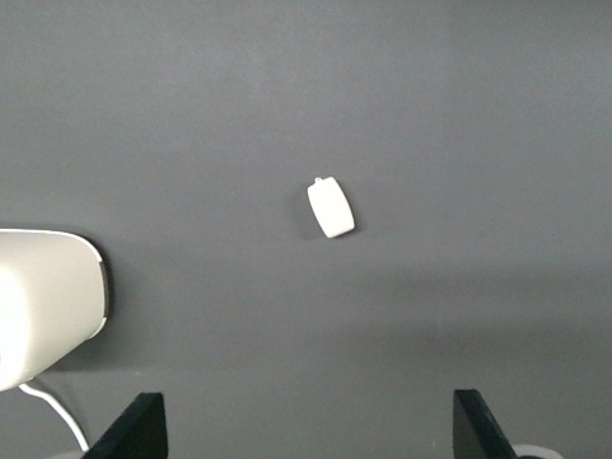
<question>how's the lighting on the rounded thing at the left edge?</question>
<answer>very bright, overexposed at the edge</answer>
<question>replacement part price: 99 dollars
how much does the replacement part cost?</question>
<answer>the replacement part costs 99 dollars.</answer>
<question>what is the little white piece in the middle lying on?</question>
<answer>it's lying on a plain dark grey surface.</answer>
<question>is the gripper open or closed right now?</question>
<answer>it's open, with its two dark fingers spread wide apart.</answer>
<question>Estimate depth: the white key fob at (x=330, y=206). Use cm. Answer in JSON.</question>
<answer>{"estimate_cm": 56.0}</answer>
